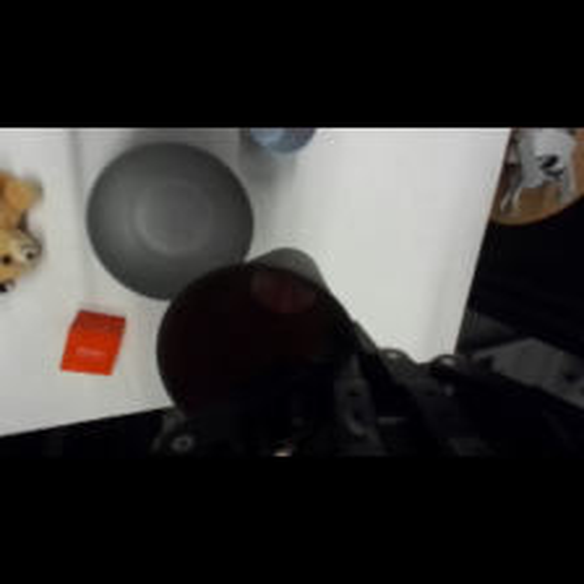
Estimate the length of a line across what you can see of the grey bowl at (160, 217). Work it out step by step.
True size: about 17.1 cm
Edge pixels: (97, 254), (235, 180)
Apparent size = sqrt((235 - 97)^2 + (254 - 180)^2) = 157 px
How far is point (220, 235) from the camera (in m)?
0.416
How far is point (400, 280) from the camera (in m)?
0.558
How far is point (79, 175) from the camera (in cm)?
35.5
